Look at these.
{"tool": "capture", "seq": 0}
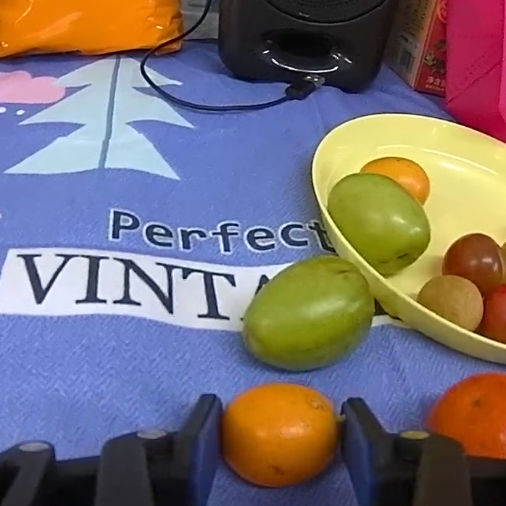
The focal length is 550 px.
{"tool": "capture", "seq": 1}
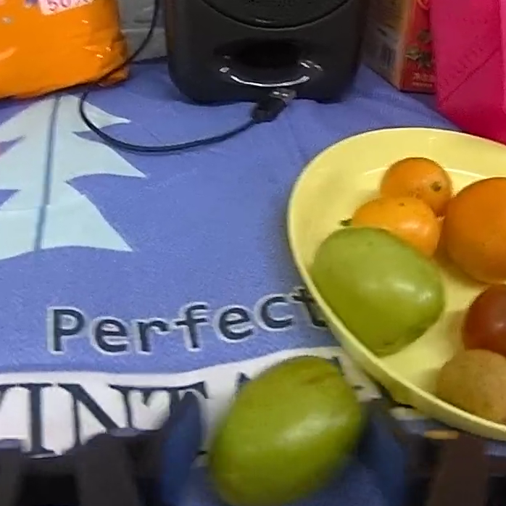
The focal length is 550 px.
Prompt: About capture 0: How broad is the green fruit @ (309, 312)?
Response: 4.7 cm.

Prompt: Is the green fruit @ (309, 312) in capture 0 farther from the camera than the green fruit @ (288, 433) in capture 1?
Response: Yes.

